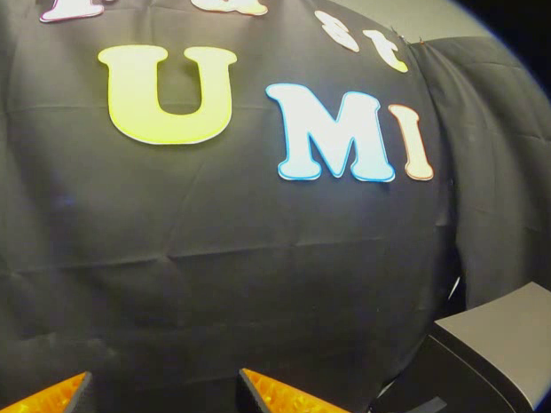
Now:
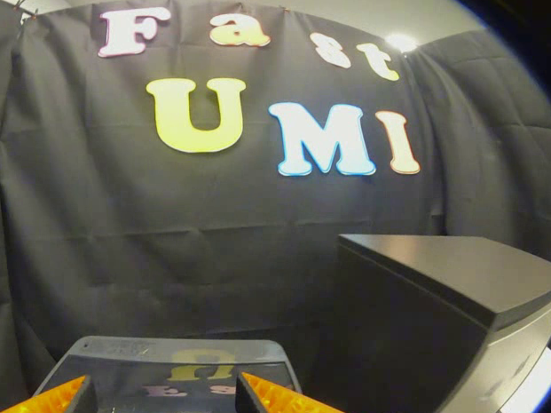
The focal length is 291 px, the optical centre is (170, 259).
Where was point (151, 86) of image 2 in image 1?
[105, 54]
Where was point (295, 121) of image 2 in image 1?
[300, 107]
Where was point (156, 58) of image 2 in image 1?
[117, 22]
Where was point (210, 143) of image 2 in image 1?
[186, 132]
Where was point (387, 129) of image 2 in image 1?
[401, 126]
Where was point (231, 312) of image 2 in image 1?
[210, 360]
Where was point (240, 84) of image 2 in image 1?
[228, 56]
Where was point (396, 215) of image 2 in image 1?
[411, 232]
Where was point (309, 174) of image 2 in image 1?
[317, 179]
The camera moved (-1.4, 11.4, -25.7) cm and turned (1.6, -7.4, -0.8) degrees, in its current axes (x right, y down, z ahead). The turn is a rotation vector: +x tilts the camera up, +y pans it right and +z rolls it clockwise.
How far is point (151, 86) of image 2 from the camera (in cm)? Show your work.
Match in image 1: (105, 54)
Lens distortion: too large to triangulate
Depth by eye ≈ 77.6 cm
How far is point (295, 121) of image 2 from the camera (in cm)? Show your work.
Match in image 1: (300, 107)
Lens distortion: too large to triangulate
Depth by eye ≈ 79.7 cm
